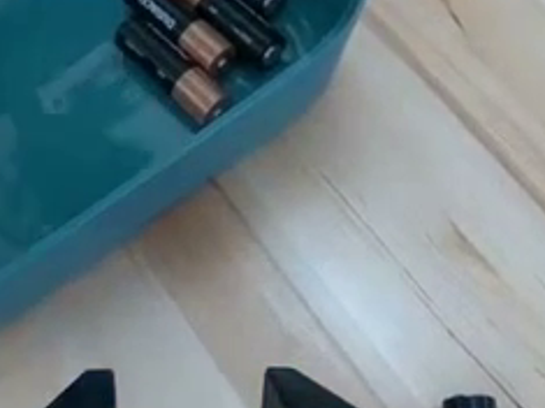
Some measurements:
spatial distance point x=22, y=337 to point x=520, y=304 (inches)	6.1
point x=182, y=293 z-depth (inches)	9.6
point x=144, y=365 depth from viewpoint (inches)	9.2
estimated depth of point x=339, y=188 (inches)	10.2
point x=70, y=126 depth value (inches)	10.5
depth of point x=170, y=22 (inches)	10.6
